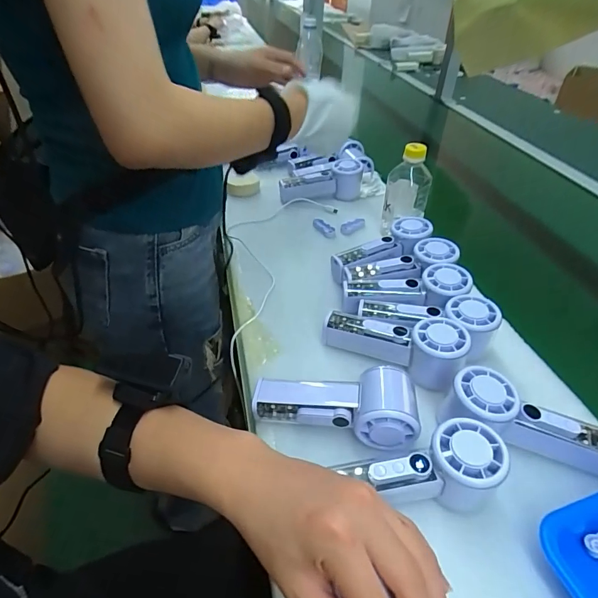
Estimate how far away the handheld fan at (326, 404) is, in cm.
38.9
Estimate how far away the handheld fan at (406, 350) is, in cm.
44.1
